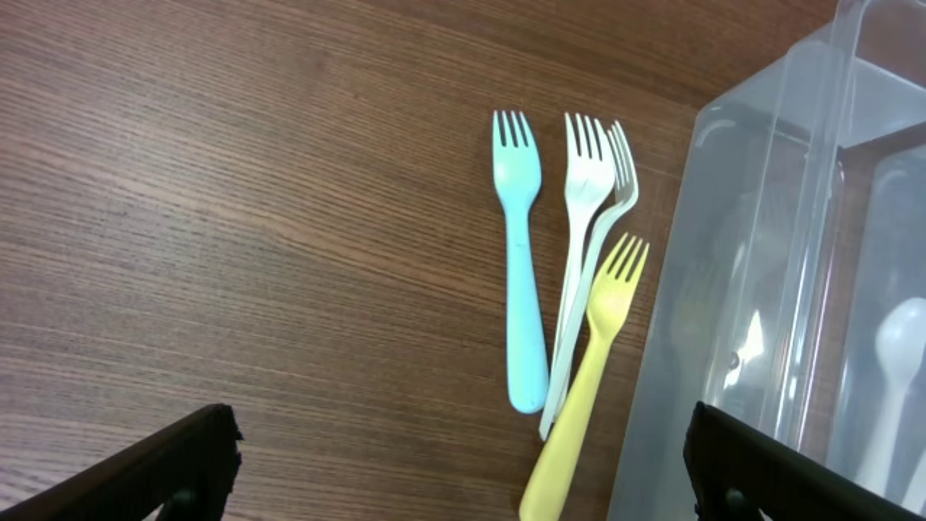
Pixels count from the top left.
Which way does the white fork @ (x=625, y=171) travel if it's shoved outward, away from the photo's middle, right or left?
right
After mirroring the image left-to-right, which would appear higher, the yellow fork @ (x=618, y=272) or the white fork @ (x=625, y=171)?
the white fork
